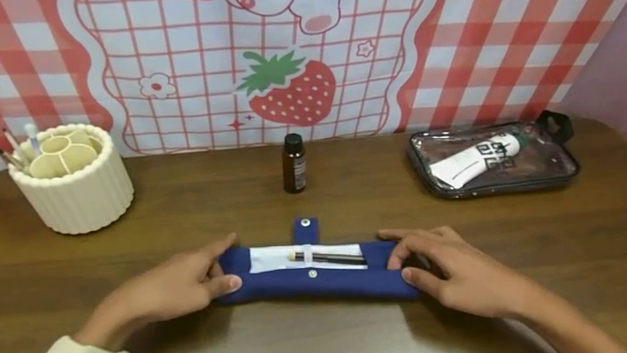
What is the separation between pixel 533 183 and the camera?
615 mm

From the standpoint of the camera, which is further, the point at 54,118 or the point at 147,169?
the point at 147,169

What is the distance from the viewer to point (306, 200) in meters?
0.611

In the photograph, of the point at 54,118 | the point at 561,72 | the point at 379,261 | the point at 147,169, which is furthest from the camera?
the point at 561,72

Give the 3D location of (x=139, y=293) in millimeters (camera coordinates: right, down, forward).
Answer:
(-160, 119, 382)

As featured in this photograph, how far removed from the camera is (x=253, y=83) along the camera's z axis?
0.592 meters

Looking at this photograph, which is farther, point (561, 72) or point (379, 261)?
point (561, 72)

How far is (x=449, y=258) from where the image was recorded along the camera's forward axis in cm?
44.9

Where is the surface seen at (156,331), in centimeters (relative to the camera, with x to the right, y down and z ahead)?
(-17.4, 19.0, 46.3)

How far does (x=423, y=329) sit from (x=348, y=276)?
0.097m

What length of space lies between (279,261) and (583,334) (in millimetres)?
298

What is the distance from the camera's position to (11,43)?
47.2cm

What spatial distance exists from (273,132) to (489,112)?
0.366 metres

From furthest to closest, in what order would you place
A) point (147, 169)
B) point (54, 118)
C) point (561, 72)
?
point (561, 72) > point (147, 169) > point (54, 118)

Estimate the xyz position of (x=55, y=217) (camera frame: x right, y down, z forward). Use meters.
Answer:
(-0.322, 0.057, 0.504)

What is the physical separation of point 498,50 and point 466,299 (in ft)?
1.413

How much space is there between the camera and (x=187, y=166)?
650mm

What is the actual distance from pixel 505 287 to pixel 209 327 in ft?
0.991

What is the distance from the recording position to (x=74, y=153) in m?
0.488

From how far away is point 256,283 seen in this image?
18.69 inches

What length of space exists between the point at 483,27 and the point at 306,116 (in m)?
0.282

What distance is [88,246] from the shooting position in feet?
1.730
